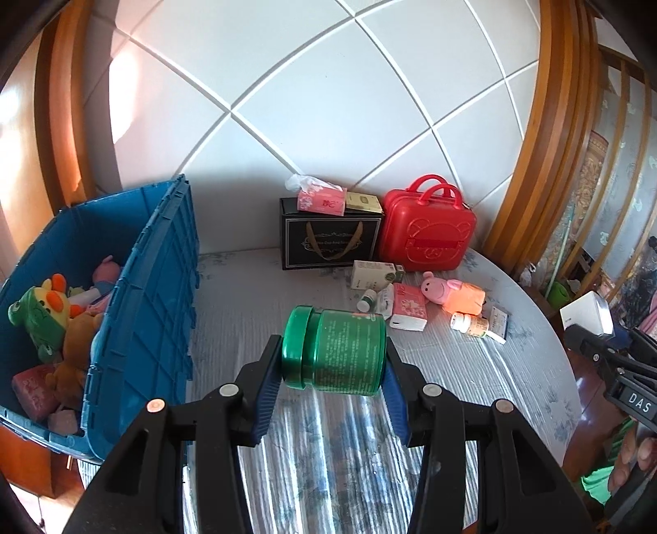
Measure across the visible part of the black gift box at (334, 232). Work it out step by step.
Real size ~ 27.5 cm
Opposite edges: (280, 234), (378, 232)
Size in pixels = sqrt((378 - 280)**2 + (234 - 232)**2) = 98 px
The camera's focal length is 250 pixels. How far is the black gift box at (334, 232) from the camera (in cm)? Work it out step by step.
Distance = focal length * real size / size in pixels = 250 * 27.5 / 98 = 70.2 cm
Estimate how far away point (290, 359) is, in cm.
9.9
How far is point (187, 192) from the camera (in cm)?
47.6
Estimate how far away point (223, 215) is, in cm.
69.6
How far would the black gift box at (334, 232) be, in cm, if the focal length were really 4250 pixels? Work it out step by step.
Distance = focal length * real size / size in pixels = 4250 * 27.5 / 98 = 1192.6 cm
